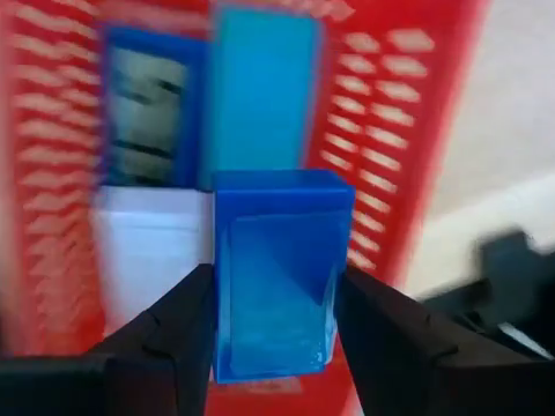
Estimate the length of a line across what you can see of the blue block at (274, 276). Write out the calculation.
Actual span ~ 3.1 cm
Edges: (216, 276), (338, 276)
Span in pixels = 338 - 216 = 122 px
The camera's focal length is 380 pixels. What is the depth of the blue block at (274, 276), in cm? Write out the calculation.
Distance = focal length * actual span / span in pixels = 380 * 3.1 / 122 = 9.7 cm
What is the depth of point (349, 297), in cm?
9.0
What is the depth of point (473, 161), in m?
0.164
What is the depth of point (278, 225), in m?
0.091
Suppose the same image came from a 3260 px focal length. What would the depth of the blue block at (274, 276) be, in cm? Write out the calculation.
Distance = focal length * actual span / span in pixels = 3260 * 3.1 / 122 = 82.8 cm
